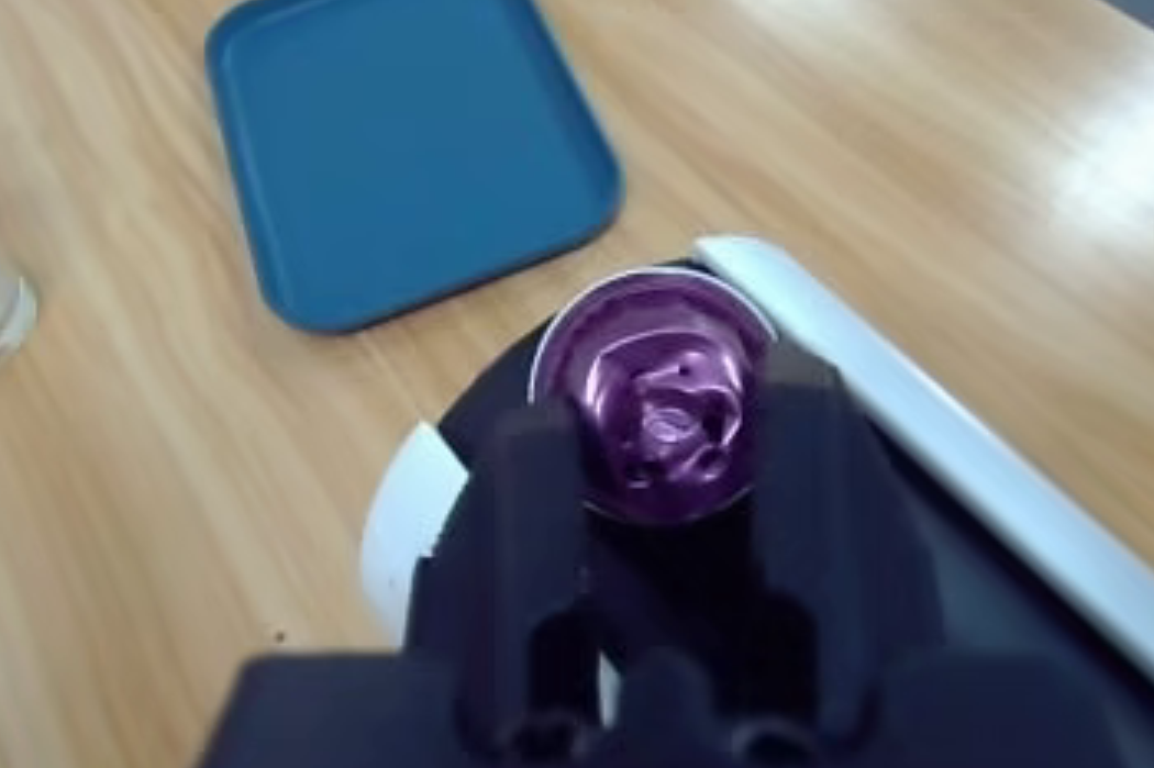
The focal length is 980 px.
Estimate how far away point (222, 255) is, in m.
0.464
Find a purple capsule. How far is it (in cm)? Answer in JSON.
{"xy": [661, 403], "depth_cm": 12.0}
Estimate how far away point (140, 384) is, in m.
0.432
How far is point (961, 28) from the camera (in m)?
0.482
